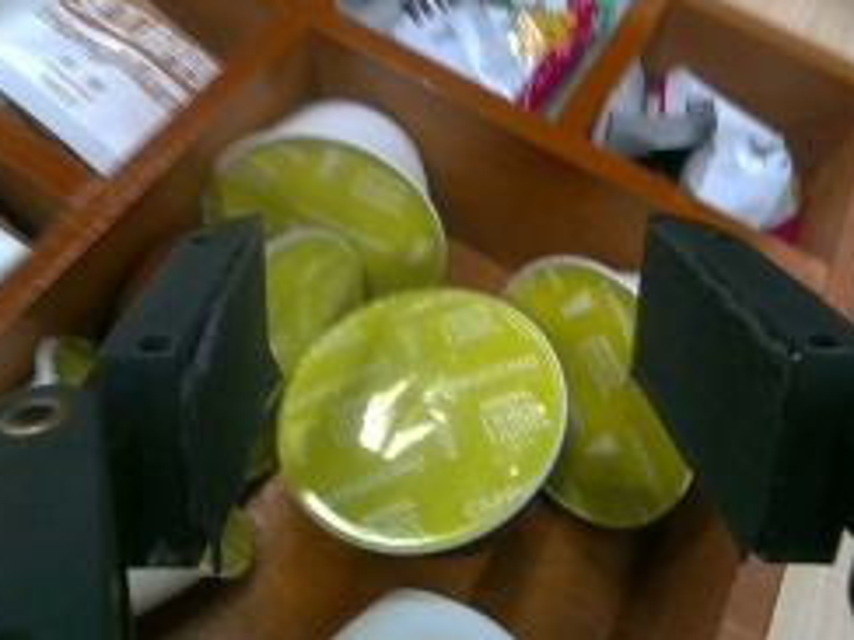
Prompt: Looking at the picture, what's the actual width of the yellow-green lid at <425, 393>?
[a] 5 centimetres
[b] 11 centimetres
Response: a

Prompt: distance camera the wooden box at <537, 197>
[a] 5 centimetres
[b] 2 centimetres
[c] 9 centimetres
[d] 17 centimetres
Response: d

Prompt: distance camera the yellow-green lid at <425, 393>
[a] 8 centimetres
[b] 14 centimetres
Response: b

